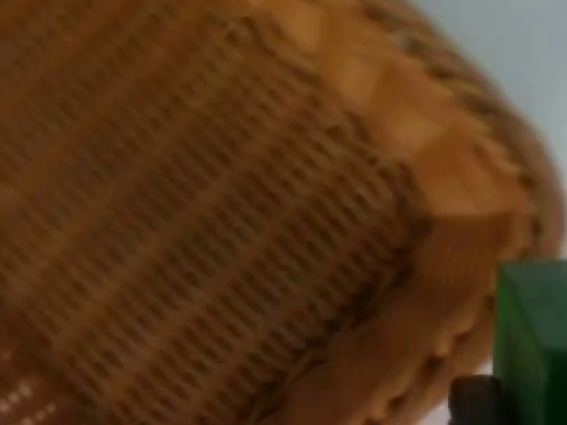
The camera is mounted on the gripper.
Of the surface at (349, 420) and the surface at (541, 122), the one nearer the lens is the surface at (349, 420).
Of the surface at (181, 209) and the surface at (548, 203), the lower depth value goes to the surface at (548, 203).
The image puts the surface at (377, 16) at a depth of 22.6 cm.
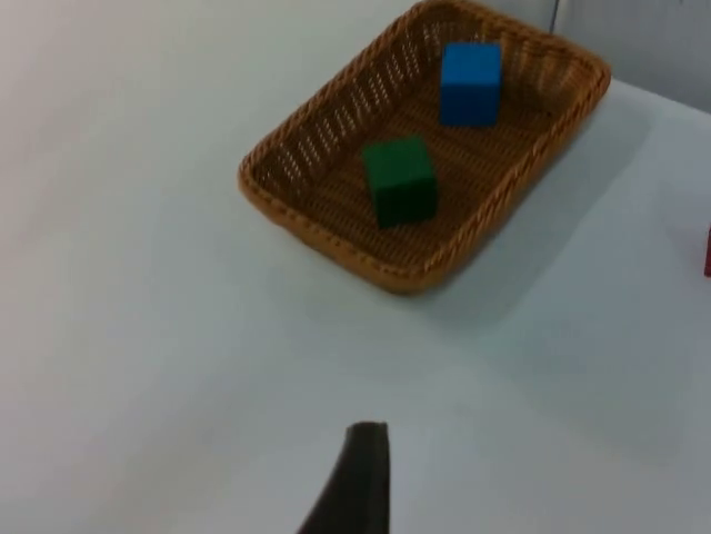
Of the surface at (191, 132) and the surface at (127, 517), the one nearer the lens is the surface at (127, 517).
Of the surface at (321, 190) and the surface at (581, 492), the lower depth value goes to the surface at (581, 492).
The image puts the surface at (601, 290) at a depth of 52.7 cm.
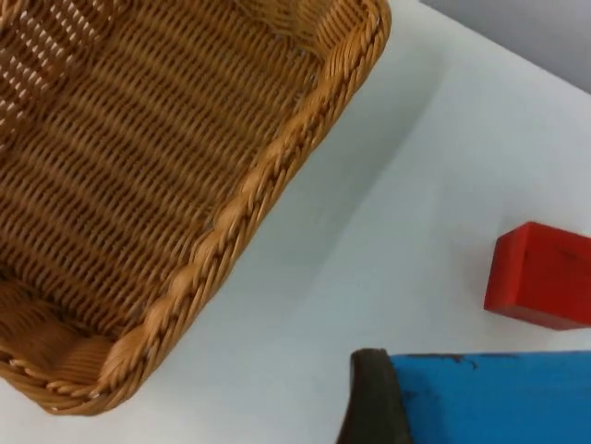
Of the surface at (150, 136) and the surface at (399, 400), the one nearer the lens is the surface at (399, 400).
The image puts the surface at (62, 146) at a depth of 36.0 cm.
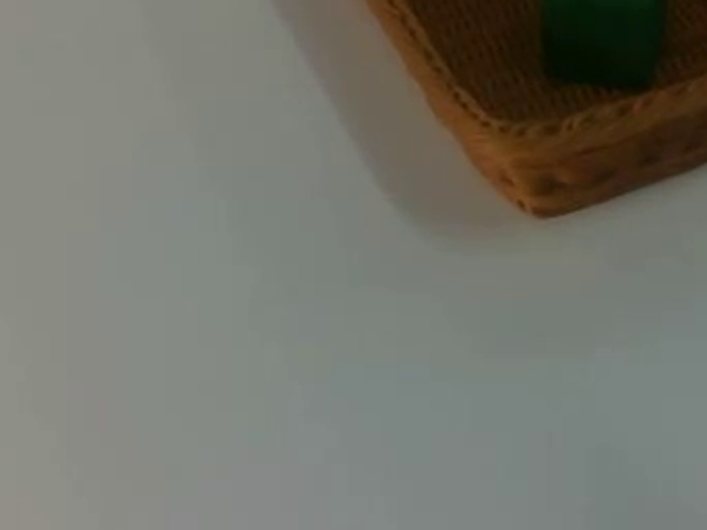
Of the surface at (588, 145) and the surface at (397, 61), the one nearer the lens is the surface at (588, 145).
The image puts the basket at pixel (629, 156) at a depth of 52.0 cm.
